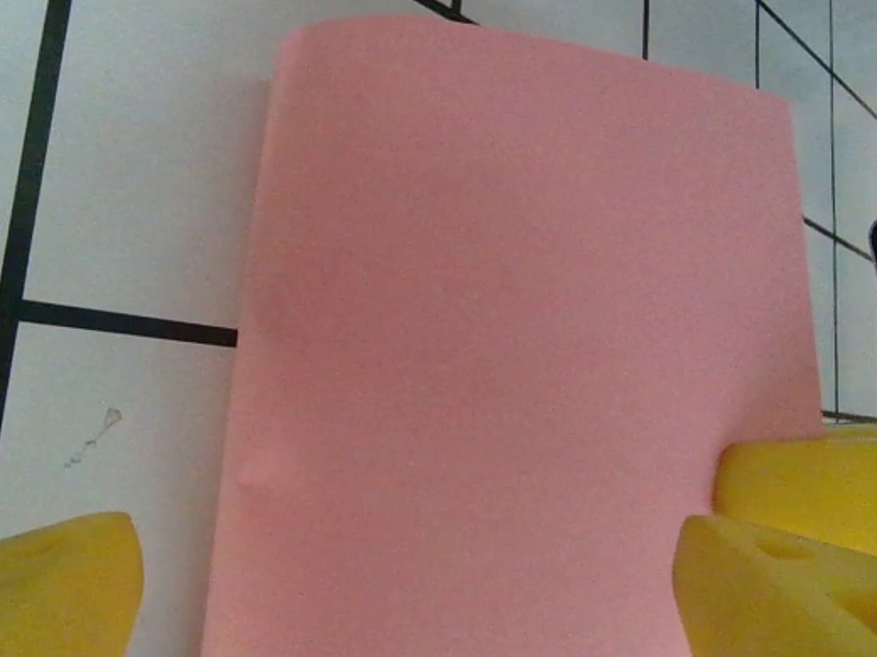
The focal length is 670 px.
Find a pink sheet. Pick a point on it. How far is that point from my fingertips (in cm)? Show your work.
Where the fingertips would meet: pixel (406, 546), depth ~ 9.4 cm
Pink sheet: pixel (525, 300), depth ~ 12.7 cm
Ahead = object depth - fingertip depth = 12.7 - 9.4 = 3.3 cm
Right of the fingertips ~ 2.3 cm
Down from the fingertips ~ -3.5 cm
Total distance = sqrt(ahead**2 + right**2 + down**2) = sqrt(3.3**2 + 2.3**2 + (-3.5)**2) = 5.3 cm
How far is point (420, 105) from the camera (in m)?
0.127
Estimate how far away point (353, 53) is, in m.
0.127
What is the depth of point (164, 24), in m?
0.138
